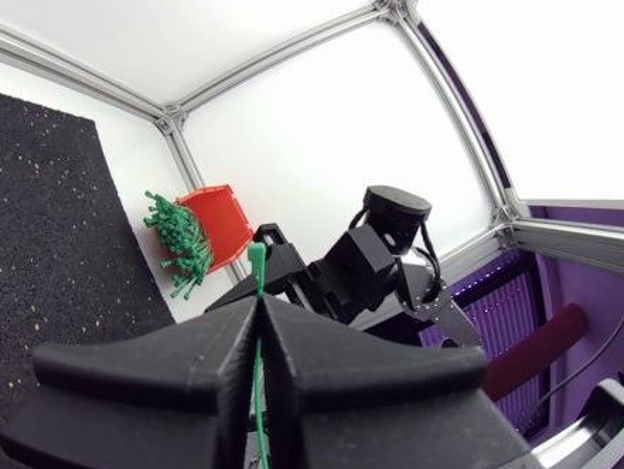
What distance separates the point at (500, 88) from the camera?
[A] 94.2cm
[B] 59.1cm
B
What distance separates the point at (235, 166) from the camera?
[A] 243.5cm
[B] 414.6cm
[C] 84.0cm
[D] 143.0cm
C
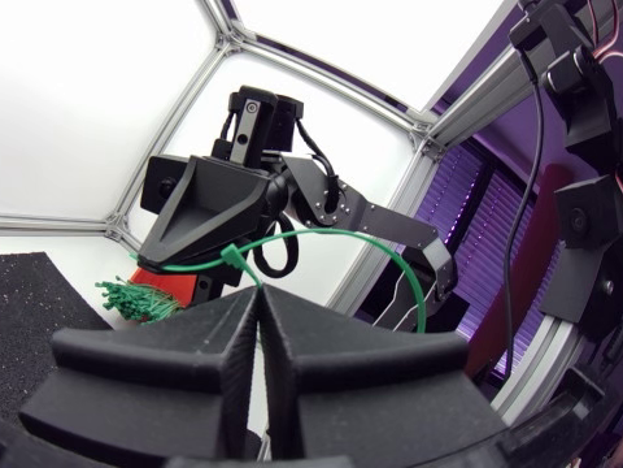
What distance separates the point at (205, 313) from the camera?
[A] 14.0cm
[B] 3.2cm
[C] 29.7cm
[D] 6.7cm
D
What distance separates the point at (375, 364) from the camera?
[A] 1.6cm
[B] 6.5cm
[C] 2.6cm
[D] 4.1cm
D
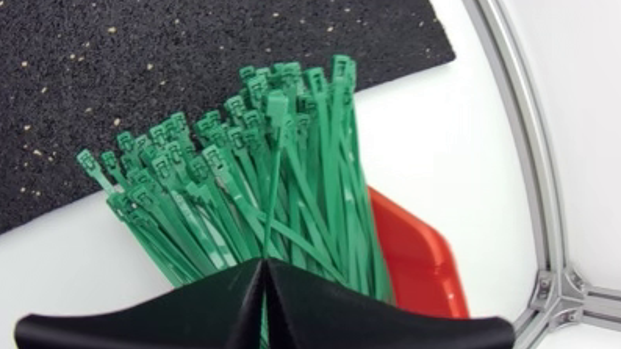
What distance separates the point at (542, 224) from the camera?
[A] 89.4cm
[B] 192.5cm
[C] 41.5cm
C
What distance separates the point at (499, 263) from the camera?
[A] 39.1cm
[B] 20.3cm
A
